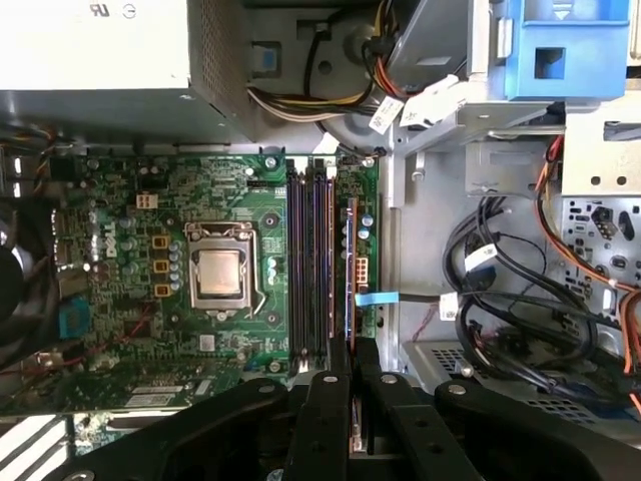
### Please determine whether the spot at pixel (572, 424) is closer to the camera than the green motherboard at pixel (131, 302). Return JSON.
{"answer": true}

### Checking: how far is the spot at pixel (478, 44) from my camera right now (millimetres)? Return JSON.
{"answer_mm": 143}

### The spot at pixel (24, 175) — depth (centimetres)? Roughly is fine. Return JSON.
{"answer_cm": 26}

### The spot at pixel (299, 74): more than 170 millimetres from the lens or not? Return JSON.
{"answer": true}

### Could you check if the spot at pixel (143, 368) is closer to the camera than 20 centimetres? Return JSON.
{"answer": false}

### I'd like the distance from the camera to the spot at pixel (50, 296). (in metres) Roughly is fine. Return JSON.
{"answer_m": 0.25}

